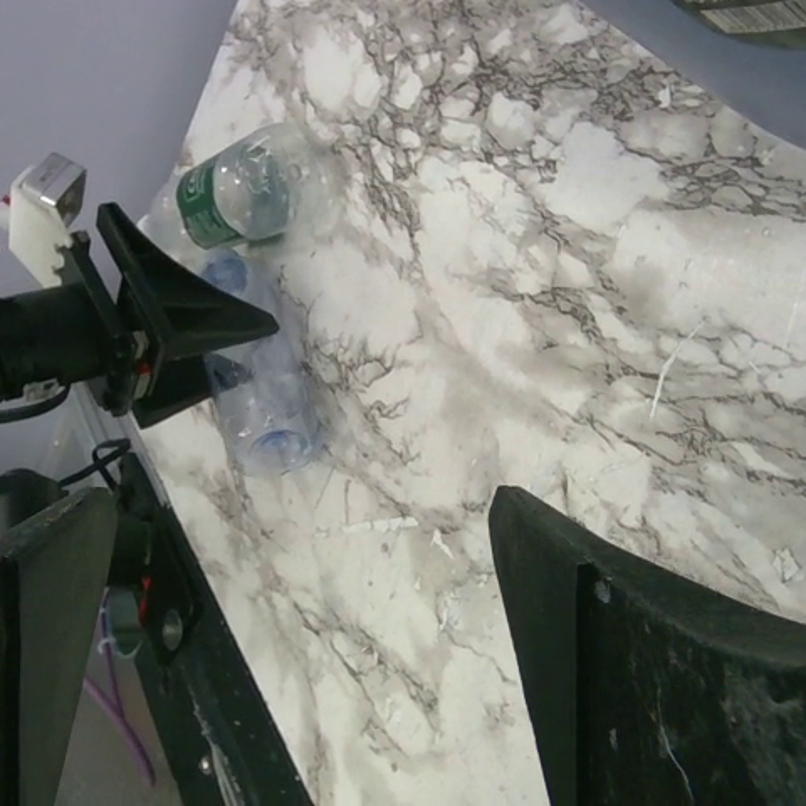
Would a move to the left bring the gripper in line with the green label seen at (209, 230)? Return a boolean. true
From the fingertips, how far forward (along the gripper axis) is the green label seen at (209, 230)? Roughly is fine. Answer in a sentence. For the fingertips to be even with the green label seen at (209, 230), the arm must advance 0.34m.
